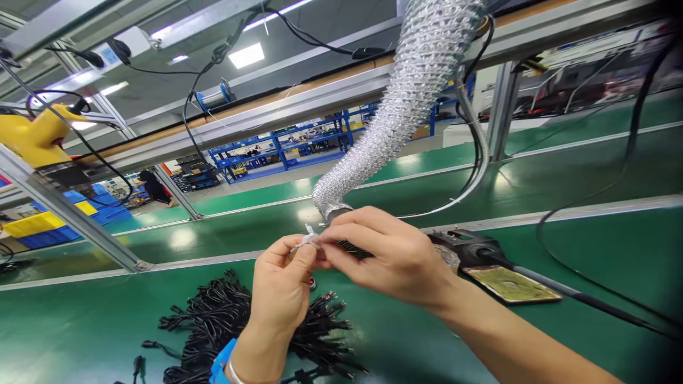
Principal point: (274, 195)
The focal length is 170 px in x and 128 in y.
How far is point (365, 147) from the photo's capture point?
324 millimetres

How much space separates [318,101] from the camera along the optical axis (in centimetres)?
33.2

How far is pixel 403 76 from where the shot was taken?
0.246 metres

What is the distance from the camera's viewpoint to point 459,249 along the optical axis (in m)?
0.324

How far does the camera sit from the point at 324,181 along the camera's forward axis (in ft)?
1.395

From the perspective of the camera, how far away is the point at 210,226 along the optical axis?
105.6cm

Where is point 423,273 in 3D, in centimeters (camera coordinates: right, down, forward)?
(10.5, 7.3, 12.0)

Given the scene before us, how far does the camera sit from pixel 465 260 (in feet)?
1.058

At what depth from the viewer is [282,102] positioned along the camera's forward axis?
1.094 ft

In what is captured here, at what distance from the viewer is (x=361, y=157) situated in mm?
337

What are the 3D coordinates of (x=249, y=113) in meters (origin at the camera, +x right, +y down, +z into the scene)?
(-0.052, -0.217, 0.344)

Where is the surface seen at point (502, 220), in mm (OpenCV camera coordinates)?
(575, 86, 429)
